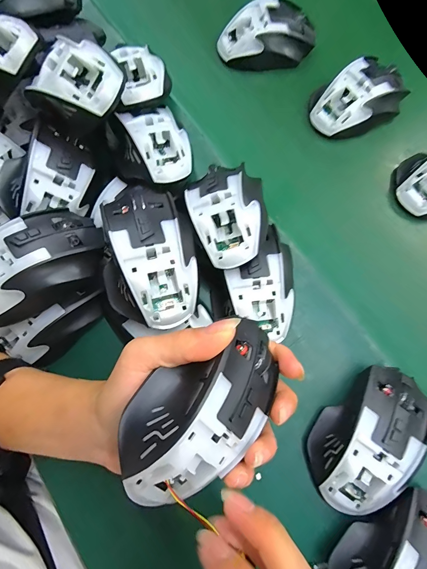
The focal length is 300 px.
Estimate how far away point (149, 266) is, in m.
0.217
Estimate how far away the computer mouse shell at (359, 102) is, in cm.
33.5
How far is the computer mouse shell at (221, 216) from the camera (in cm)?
25.3
